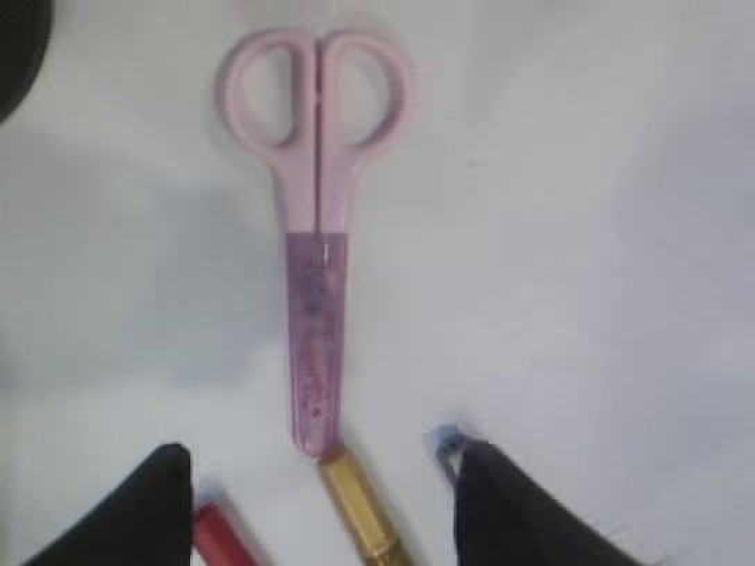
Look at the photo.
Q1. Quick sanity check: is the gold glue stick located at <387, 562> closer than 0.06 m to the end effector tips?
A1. No.

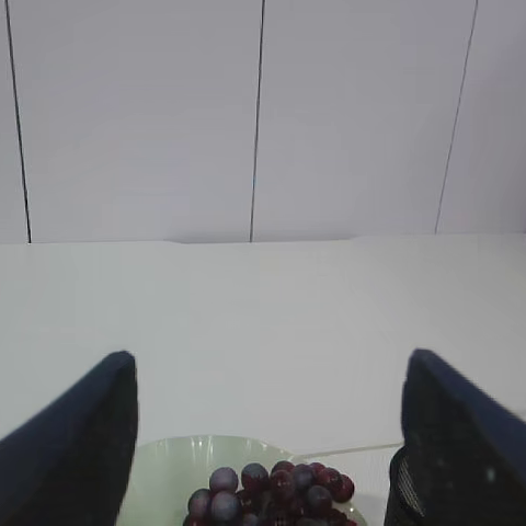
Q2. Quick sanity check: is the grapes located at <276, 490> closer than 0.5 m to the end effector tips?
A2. Yes.

